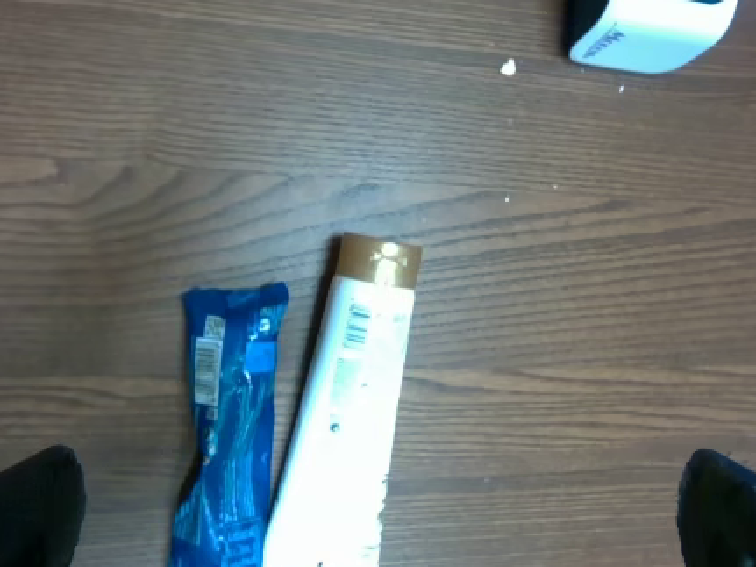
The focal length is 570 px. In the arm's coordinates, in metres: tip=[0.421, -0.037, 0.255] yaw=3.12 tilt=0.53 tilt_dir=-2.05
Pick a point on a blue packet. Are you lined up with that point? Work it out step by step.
Blue packet: pixel (234, 318)
Spot straight below the gripper: (269, 343)
Error right in the image ≈ -0.020 m
Error up in the image ≈ 0.013 m
Image right, in the arm's axes = (cos(yaw), sin(yaw)) = (cos(3.12), sin(3.12)) = (-1.000, 0.022)
Image up, in the arm's axes = (-sin(yaw), cos(yaw)) = (-0.022, -1.000)
Move = error right · image right + error up · image up = -0.020 · (-1.000, 0.022) + 0.013 · (-0.022, -1.000) = (0.020, -0.013) m
Goal = tip + move = (0.421, -0.037) + (0.020, -0.013) = (0.441, -0.050) m
Length of the move = √(0.020² + (-0.013)²) = 0.024 m
Lined up (within 0.02 m)? 0.024 ≥ 0.02, so no
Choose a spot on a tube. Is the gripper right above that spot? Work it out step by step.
Tube: pixel (323, 532)
Spot straight below the gripper: (269, 343)
Error right in the image ≈ 0.035 m
Error up in the image ≈ -0.117 m
Image right, in the arm's axes = (cos(yaw), sin(yaw)) = (cos(3.12), sin(3.12)) = (-1.000, 0.022)
Image up, in the arm's axes = (-sin(yaw), cos(yaw)) = (-0.022, -1.000)
Move = error right · image right + error up · image up = 0.035 · (-1.000, 0.022) + (-0.117) · (-0.022, -1.000) = (-0.032, 0.118) m
Goal = tip + move = (0.421, -0.037) + (-0.032, 0.118) = (0.389, 0.081) m
Length of the move = √((-0.032)² + 0.118²) = 0.122 m
Lined up (within 0.02 m)? 0.122 ≥ 0.02, so no
